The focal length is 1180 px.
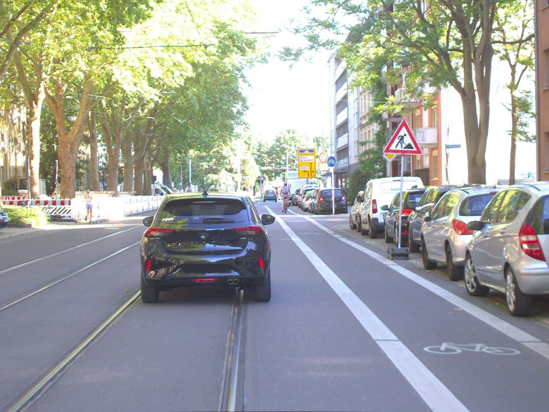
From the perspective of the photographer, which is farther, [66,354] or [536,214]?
[536,214]

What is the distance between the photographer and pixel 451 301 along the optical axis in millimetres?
15817

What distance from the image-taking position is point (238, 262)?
1442 centimetres

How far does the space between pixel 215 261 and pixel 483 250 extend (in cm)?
411

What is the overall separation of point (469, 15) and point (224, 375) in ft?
113

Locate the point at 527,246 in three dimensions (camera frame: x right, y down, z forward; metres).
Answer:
(2.96, 0.47, 13.76)

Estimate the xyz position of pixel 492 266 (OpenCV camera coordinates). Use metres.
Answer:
(2.92, 0.80, 15.81)

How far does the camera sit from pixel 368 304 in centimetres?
1529

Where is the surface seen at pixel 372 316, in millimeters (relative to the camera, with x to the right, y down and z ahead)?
(1155, 1290, 13855)

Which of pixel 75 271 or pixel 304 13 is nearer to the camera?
pixel 75 271

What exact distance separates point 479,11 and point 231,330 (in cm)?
3084

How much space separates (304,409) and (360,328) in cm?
469

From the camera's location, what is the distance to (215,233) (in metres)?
14.4

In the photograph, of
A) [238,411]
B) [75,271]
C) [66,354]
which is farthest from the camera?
[75,271]

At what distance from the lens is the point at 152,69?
213ft

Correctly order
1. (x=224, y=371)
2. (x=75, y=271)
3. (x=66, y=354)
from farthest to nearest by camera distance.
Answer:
(x=75, y=271)
(x=66, y=354)
(x=224, y=371)

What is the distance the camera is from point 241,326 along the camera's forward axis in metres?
12.9

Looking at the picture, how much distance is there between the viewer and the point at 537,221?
13796 millimetres

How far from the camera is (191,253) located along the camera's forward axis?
14.5 metres

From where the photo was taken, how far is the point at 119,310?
1467cm

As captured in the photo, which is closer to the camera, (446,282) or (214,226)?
(214,226)

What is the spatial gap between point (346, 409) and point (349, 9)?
33449 mm

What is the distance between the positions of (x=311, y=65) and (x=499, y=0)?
9531mm
